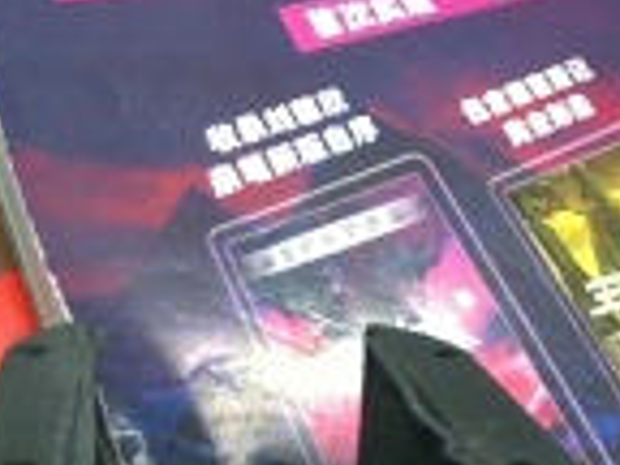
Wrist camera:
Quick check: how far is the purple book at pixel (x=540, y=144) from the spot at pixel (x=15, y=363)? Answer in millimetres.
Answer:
101
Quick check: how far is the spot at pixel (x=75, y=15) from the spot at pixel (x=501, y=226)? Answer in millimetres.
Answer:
68
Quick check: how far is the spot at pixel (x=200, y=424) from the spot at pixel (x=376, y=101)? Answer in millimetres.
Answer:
68
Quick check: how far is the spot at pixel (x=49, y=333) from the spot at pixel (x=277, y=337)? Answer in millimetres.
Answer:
28
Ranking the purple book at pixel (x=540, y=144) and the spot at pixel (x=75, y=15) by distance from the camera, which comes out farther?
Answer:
purple book at pixel (x=540, y=144)
